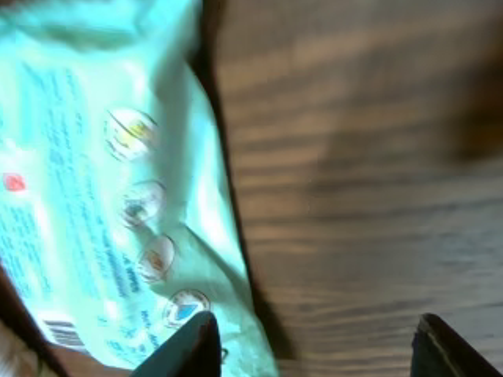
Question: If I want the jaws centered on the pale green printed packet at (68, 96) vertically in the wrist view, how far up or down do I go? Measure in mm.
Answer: Up by 38 millimetres.

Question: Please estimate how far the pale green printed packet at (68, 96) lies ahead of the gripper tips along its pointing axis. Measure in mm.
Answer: About 31 millimetres.

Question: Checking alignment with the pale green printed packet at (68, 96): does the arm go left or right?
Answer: Left.

